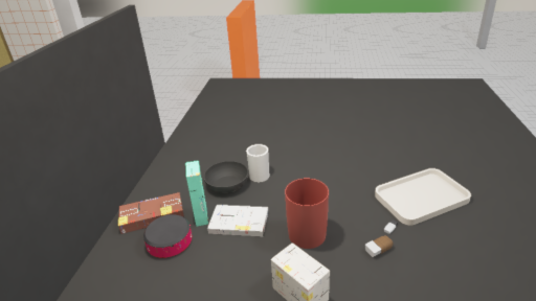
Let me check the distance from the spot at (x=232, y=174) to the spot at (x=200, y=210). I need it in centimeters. 17.2
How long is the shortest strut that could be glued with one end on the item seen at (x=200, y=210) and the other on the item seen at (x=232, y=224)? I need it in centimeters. 0.8
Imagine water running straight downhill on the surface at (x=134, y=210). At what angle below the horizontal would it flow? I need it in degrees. 0
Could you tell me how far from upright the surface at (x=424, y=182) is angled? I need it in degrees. 88
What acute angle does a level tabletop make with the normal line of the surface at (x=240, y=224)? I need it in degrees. 89
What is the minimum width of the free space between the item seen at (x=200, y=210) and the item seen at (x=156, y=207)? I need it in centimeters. 2.3
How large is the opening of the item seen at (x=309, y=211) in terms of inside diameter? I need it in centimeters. 7.6
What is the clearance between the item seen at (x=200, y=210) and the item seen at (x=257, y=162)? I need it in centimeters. 13.1
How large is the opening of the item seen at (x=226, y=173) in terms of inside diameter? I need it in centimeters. 9.7
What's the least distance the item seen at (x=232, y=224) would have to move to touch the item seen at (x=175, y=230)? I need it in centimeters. 3.2
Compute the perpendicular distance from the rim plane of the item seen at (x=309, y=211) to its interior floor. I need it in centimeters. 10.3
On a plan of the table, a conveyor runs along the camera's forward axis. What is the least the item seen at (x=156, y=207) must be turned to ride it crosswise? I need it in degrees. 17
